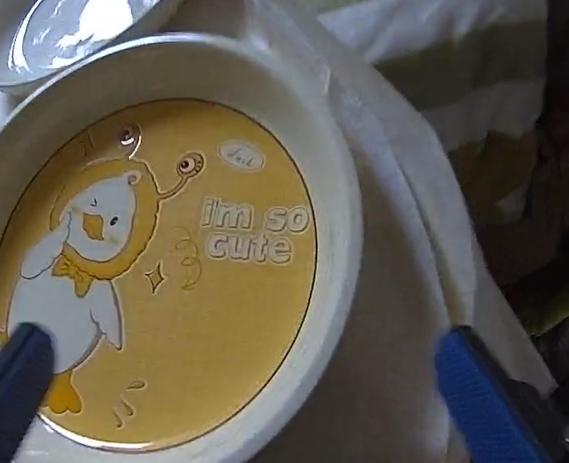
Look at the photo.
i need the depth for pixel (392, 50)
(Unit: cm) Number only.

46.9

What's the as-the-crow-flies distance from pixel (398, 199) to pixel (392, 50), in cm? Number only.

33.7

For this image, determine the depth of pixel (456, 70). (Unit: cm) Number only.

49.7

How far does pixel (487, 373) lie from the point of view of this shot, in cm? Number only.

9.0

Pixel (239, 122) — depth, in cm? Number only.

20.6

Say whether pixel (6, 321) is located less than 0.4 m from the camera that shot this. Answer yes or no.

yes

